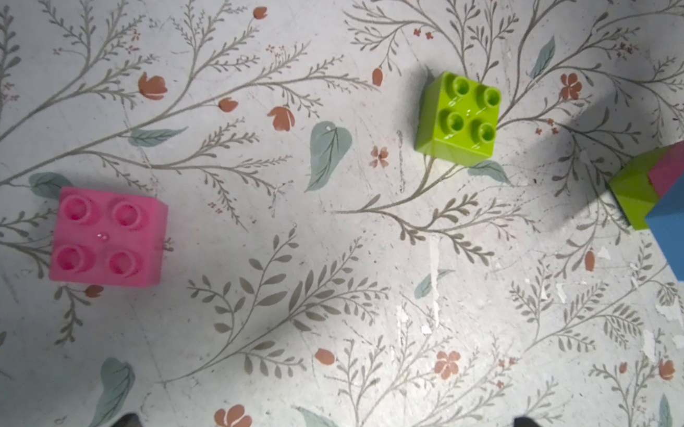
Input: Need depth of the surface at column 148, row 46 from the camera. (in millimeters) Format: JSON
Output: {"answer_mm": 155}
Input: At what distance from the camera does the surface at column 416, row 195 appear? (in millimeters) Format: JSON
Output: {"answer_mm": 178}
Input: What distance is the surface at column 234, row 340 from the camera at? (in millimeters) Format: JSON
Output: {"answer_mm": 149}
Input: Is the surface at column 683, row 191 less than 280 mm away from where the picture was taken? Format: JSON
Output: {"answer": true}
Input: Is distance camera to the surface at column 474, row 59 smaller than 300 mm? Format: JSON
Output: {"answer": true}
Input: Give the depth of the surface at column 505, row 417 relative to the camera. (in millimeters) Format: JSON
Output: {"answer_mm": 176}
